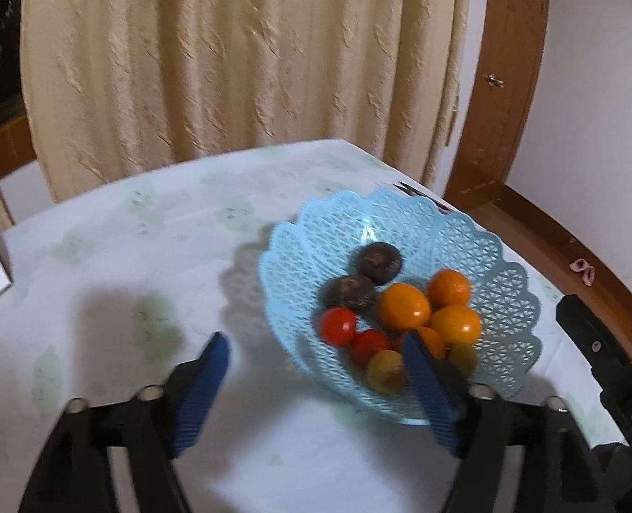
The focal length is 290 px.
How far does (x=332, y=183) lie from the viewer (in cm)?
39.2

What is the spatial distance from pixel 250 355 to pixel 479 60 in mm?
1548

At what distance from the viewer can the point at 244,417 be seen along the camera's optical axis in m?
0.160

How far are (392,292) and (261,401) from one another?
12.1cm

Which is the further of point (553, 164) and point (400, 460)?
point (553, 164)

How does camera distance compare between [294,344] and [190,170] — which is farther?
[190,170]

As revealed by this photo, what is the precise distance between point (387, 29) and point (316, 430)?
860mm

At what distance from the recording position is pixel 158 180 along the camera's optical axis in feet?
1.164

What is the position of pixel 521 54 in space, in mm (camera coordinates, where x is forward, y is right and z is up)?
(1109, 1303, 1289)

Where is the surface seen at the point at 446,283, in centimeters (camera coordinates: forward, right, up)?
(21.2, 10.4, -2.2)

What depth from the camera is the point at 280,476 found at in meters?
0.133

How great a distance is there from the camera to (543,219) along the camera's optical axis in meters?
1.794

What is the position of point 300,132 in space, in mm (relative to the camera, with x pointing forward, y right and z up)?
(766, -43, 356)

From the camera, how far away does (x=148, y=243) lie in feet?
0.904

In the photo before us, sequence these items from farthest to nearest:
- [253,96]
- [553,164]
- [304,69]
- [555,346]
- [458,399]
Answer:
[553,164]
[304,69]
[253,96]
[555,346]
[458,399]

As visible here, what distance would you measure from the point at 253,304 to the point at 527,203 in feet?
8.230

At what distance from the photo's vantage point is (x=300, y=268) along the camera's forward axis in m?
0.229

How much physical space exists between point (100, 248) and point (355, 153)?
16.86 inches

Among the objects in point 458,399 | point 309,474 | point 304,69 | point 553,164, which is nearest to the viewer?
point 458,399

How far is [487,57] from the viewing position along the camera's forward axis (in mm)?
990

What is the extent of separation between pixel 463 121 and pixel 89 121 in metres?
1.520

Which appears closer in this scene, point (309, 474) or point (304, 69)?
point (309, 474)

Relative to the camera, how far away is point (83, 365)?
0.164 metres
